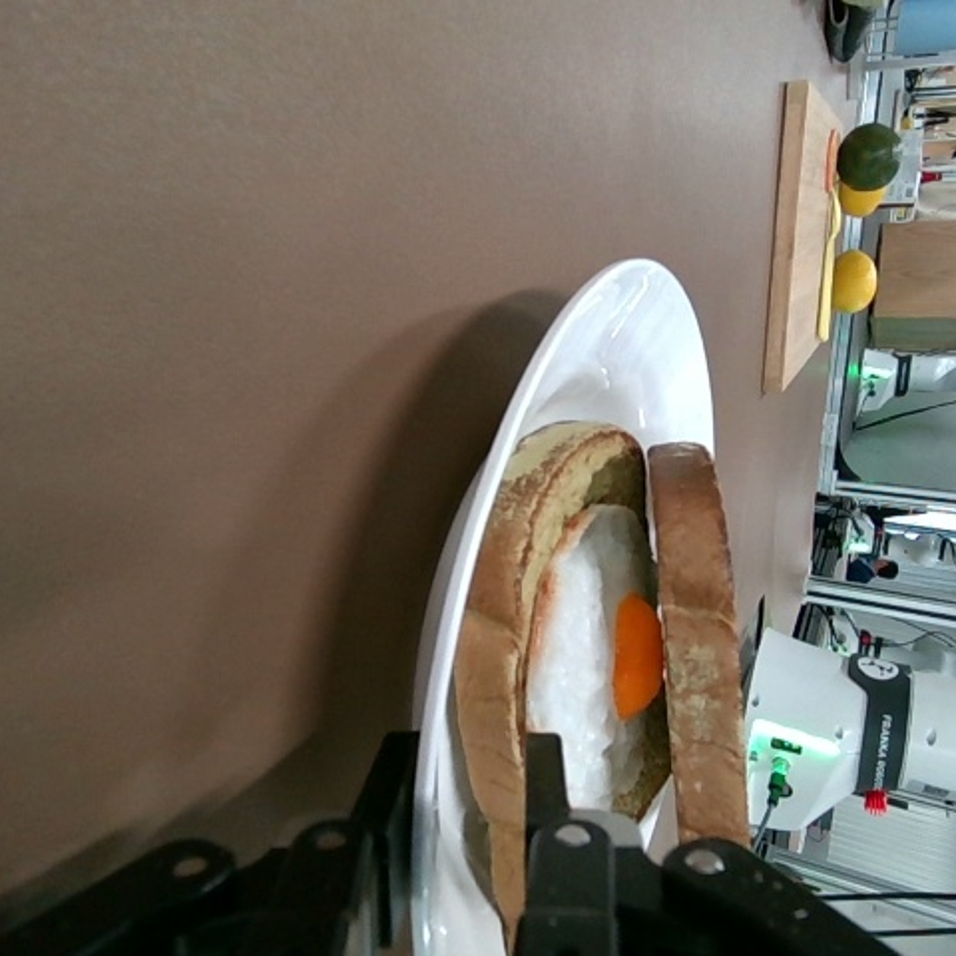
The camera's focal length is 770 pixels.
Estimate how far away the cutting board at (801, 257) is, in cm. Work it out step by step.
Actual span ≈ 23.7 cm
Edges: (792, 379), (814, 91)
Span in pixels = √((814 - 792)² + (379 - 91)²) = 289 px
Distance = focal length · actual span / span in pixels = 770 · 23.7 / 289 = 63.1 cm
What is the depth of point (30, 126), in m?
0.091
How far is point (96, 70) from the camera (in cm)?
9.7
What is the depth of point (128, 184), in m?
0.103
